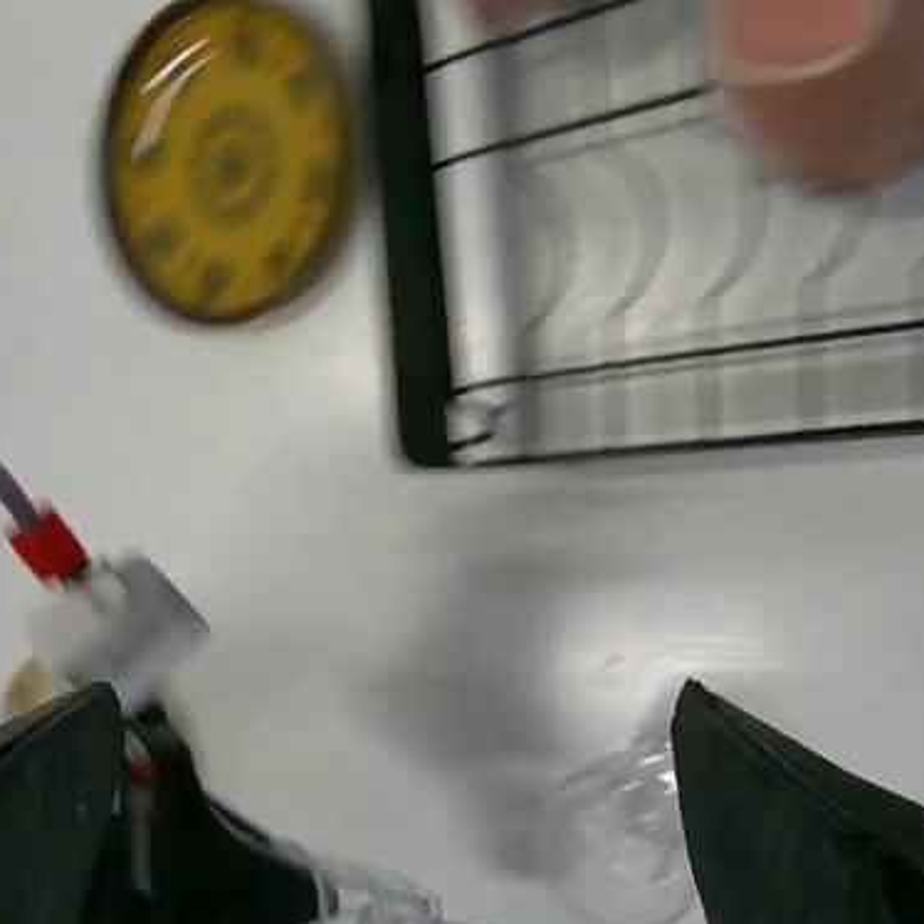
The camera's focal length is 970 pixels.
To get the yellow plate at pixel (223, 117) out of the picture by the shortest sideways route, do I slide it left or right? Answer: Left.
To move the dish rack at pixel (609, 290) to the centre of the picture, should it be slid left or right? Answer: Left.
